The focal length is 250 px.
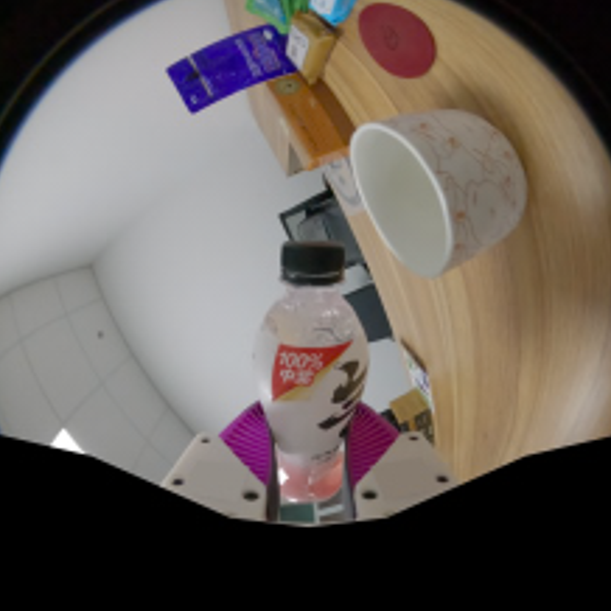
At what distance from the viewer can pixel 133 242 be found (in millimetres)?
1556

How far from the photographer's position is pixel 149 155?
89.6 centimetres

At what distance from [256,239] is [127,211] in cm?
102.0

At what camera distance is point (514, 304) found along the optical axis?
0.146 m

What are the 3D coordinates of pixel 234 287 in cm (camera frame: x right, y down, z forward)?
(-51.4, -13.1, 171.3)

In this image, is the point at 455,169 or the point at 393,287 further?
the point at 393,287

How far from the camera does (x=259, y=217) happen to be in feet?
5.220

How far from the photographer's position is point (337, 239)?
1.108 m

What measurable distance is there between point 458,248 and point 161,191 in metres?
1.886

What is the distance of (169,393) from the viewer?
6.309ft

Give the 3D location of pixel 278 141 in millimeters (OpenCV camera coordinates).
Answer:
(-109, -659, 822)

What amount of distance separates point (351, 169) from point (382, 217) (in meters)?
0.265

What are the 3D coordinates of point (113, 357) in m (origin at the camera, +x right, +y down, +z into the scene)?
(-1.632, 0.441, 1.555)

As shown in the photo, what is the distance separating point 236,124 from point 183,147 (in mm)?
336

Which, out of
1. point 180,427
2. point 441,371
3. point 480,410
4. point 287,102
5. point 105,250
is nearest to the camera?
point 287,102

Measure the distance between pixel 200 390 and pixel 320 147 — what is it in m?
2.136

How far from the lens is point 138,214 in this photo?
1.480 metres

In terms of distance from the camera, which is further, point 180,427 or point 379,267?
point 180,427

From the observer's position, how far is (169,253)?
63.29 inches

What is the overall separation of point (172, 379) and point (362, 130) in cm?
229.1

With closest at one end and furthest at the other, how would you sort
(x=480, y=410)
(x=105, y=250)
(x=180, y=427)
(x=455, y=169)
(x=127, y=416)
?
(x=455, y=169) → (x=480, y=410) → (x=127, y=416) → (x=105, y=250) → (x=180, y=427)

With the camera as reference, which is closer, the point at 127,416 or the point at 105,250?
the point at 127,416

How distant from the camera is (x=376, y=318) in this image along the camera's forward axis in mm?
1510
